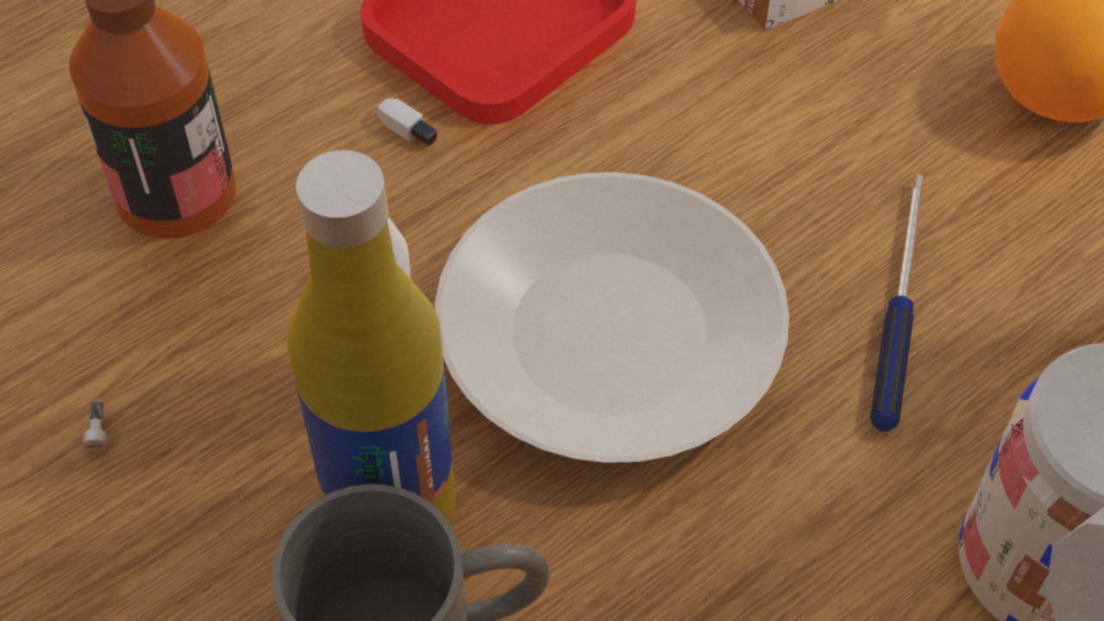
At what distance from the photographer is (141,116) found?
752mm

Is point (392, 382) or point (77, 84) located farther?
point (77, 84)

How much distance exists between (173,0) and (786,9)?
1.156 ft

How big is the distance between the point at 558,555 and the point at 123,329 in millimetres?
248

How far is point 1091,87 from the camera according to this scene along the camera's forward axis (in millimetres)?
828

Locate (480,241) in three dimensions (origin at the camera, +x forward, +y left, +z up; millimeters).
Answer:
(802, 36, 35)

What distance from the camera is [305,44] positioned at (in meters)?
0.908

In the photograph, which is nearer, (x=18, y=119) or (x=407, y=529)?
(x=407, y=529)

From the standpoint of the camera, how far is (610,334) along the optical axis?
2.594ft

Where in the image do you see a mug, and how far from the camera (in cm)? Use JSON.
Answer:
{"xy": [390, 563], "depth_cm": 70.3}

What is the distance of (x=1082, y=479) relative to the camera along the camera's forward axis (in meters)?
0.609

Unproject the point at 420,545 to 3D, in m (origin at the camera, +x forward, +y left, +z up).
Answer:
(0.679, 0.056, -0.100)

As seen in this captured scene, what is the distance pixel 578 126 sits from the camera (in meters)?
0.874

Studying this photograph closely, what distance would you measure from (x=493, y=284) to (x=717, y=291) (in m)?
0.112

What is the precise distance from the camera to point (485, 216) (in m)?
0.807

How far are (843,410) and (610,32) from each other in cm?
26.4

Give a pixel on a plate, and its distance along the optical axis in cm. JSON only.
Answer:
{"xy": [611, 316], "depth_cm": 79.7}

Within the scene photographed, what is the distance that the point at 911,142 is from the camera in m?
0.869
